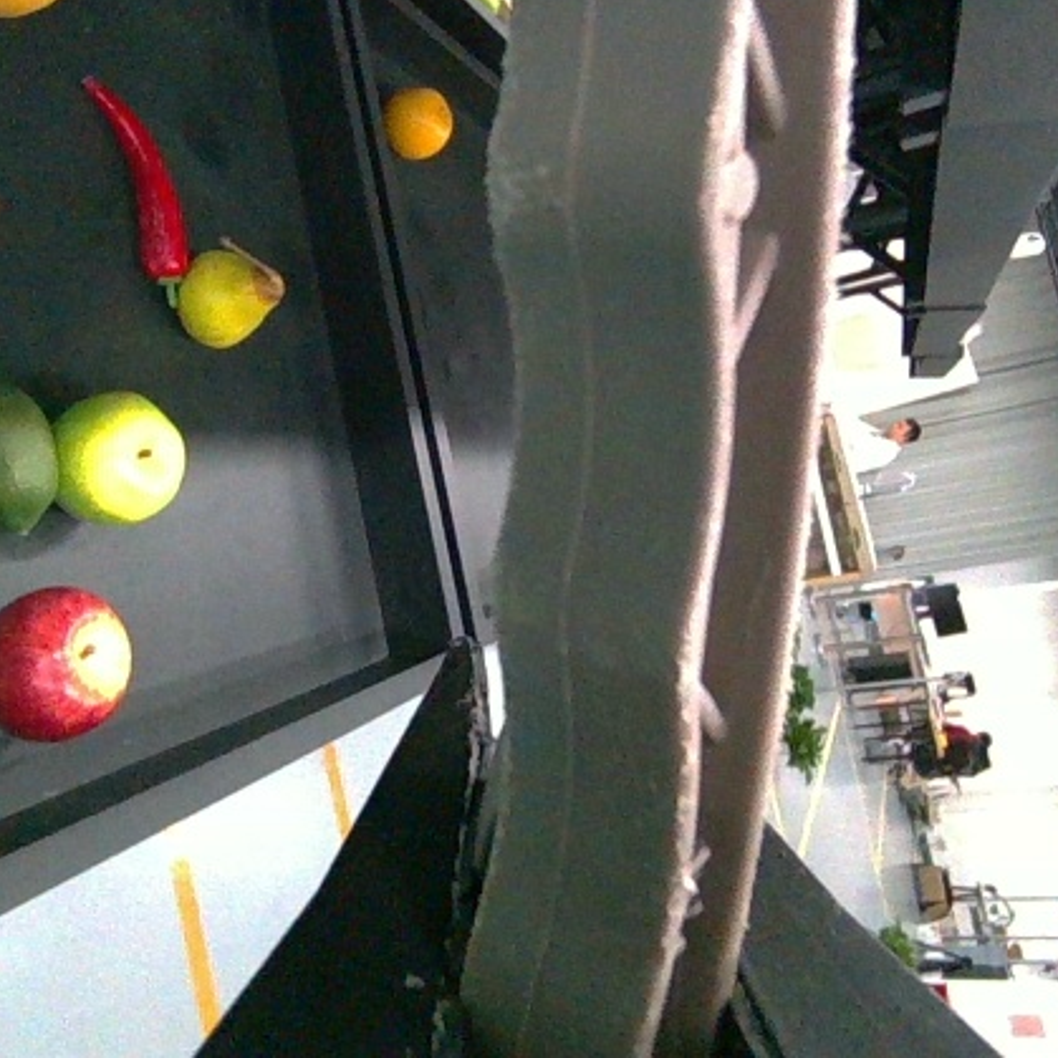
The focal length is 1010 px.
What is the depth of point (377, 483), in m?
0.918
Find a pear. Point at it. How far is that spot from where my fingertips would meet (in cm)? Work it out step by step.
Where the fingertips would meet: at (528, 673), depth ≈ 10.2 cm
Pear: at (225, 294), depth ≈ 72.8 cm
Forward = object depth - fingertip depth = 72.8 - 10.2 = 62.6 cm
Right of the fingertips ≈ -16.4 cm
Down from the fingertips ≈ -14.3 cm
Straight-line distance = √(forward² + right² + down²) = √(62.6² + (-16.4)² + (-14.3)²) = 66.3 cm
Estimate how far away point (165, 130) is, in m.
0.786
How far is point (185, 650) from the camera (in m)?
0.677
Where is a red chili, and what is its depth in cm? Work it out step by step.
Pixel: (165, 238)
Edge pixels: (115, 95), (176, 282)
Size in the image = √((176 - 115)² + (282 - 95)²) = 197 px
Actual size ≈ 14.0 cm
Depth = focal length · actual size / size in the image = 1010 · 14.0 / 197 = 71.8 cm
